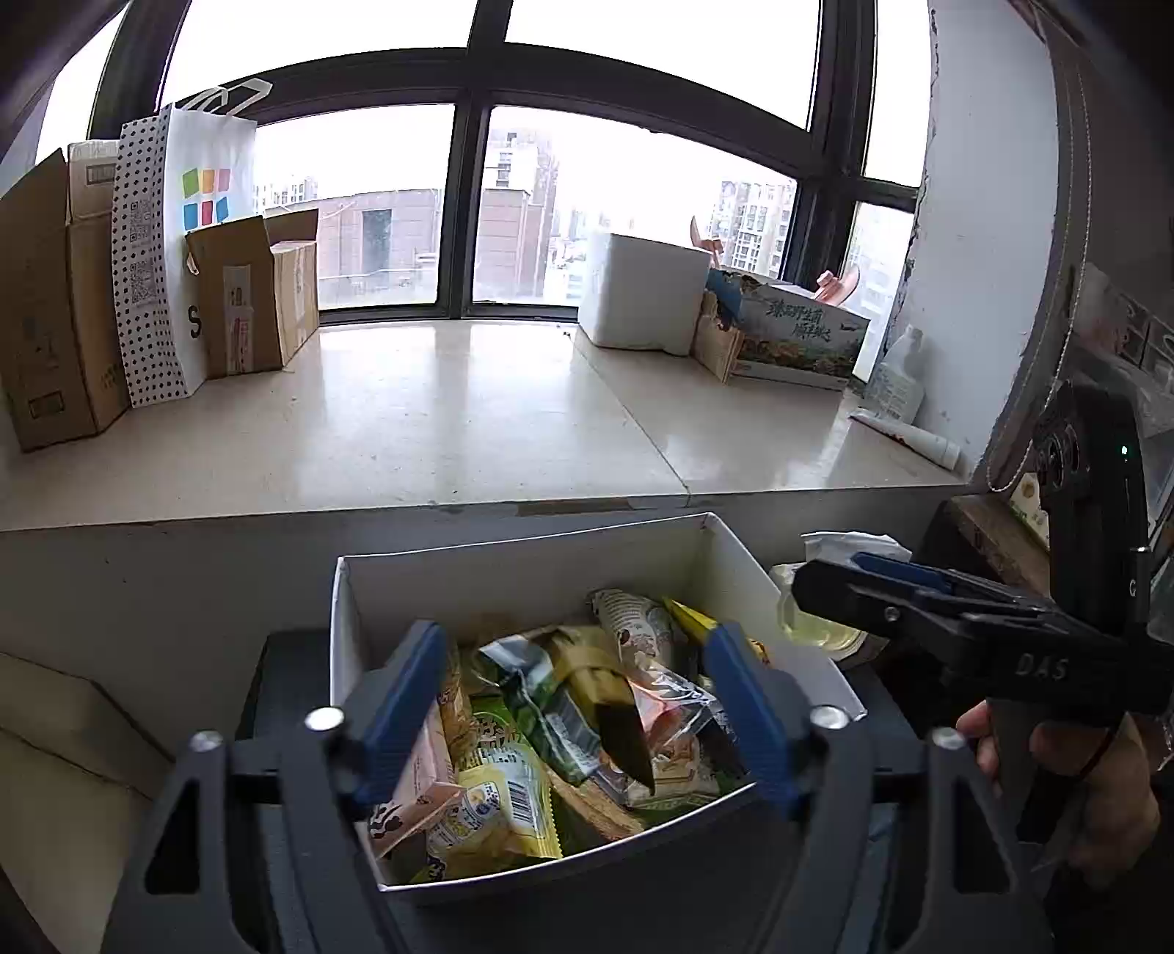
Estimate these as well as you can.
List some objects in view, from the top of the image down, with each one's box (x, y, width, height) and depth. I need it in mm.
- brown cardboard box: [187, 209, 131, 169]; 420 mm
- white foam box: [577, 233, 134, 123]; 616 mm
- clear plastic bottle: [864, 325, 61, 98]; 603 mm
- white tube: [848, 409, 112, 62]; 535 mm
- white foam box: [330, 514, 535, 204]; 320 mm
- yellow snack package: [663, 598, 107, 67]; 321 mm
- green snack package: [477, 625, 177, 162]; 284 mm
- yellow snack package: [437, 638, 38, 128]; 275 mm
- yellow snack package: [414, 696, 148, 185]; 187 mm
- pink snack package: [368, 702, 95, 156]; 170 mm

